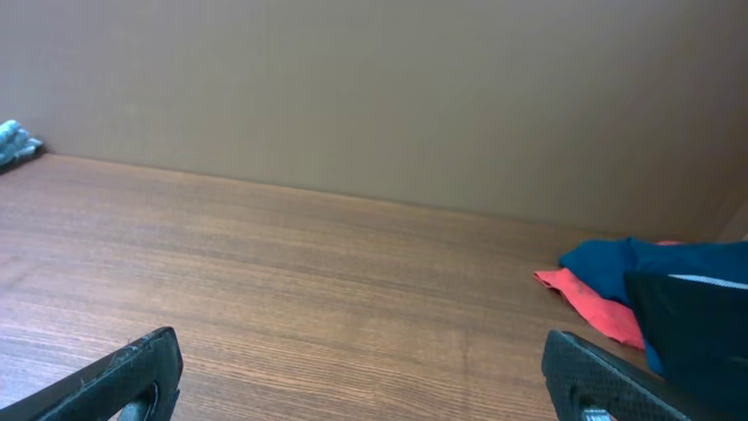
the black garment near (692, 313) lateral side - Right.
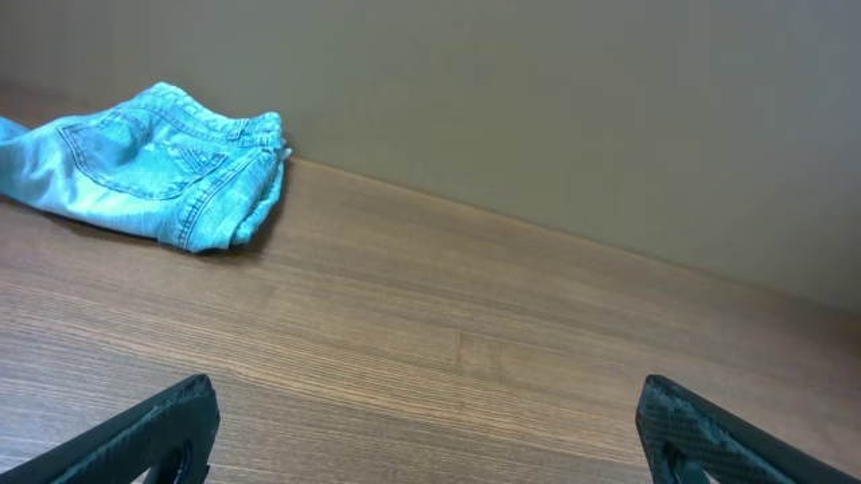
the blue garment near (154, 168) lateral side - Left.
